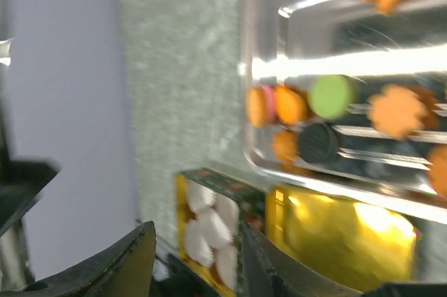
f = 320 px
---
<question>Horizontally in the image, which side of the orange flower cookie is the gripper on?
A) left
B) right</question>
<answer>A</answer>
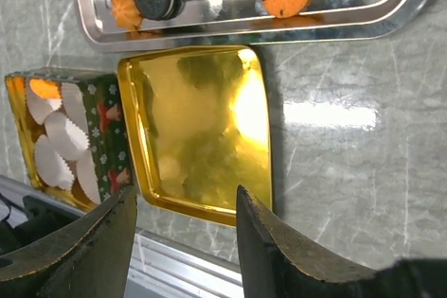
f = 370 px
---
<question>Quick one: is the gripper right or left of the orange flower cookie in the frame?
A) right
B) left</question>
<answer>A</answer>
